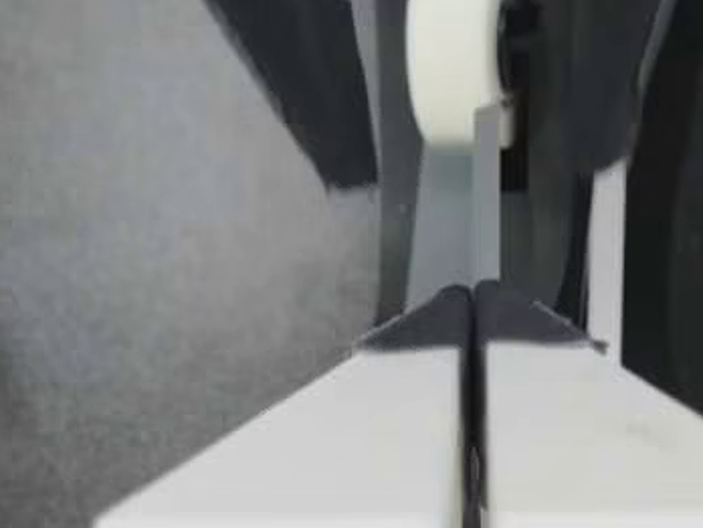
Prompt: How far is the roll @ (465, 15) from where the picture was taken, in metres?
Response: 0.268 m

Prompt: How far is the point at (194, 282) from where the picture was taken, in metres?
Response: 0.403 m

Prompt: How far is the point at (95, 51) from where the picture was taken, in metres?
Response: 0.419 m

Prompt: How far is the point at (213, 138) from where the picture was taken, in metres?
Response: 0.404 m

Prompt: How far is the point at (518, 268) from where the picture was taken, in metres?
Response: 0.319 m

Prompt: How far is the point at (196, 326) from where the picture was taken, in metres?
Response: 0.402 m

